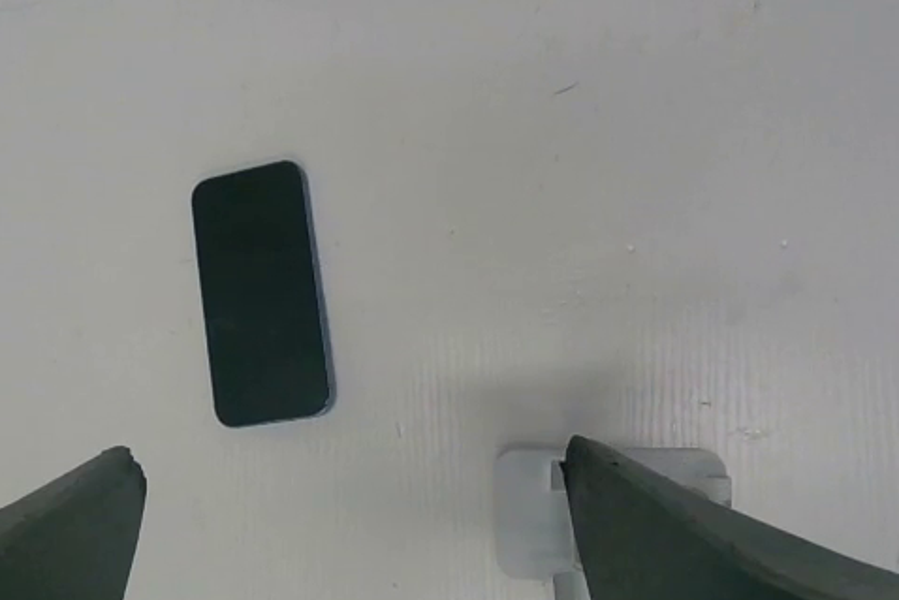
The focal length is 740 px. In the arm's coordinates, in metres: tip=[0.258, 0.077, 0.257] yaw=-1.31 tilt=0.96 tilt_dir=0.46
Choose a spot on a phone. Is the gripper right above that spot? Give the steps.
Phone: at (258, 277)
Going straight down, the gripper lands at: (488, 423)
Error right in the image ~ -0.128 m
Error up in the image ~ 0.083 m
Image right, in the arm's axes = (cos(yaw), sin(yaw)) = (cos(-1.31), sin(-1.31)) = (0.258, -0.966)
Image up, in the arm's axes = (-sin(yaw), cos(yaw)) = (0.966, 0.258)
Move = error right * image right + error up * image up = -0.128 * (0.258, -0.966) + 0.083 * (0.966, 0.258) = (0.047, 0.145) m
Target = tip + move = (0.258, 0.077) + (0.047, 0.145) = (0.305, 0.222) m
Distance to move = sqrt(0.047**2 + 0.145**2) = 0.152 m
Lined up (within 0.02 m)? 0.152 >= 0.02, so no
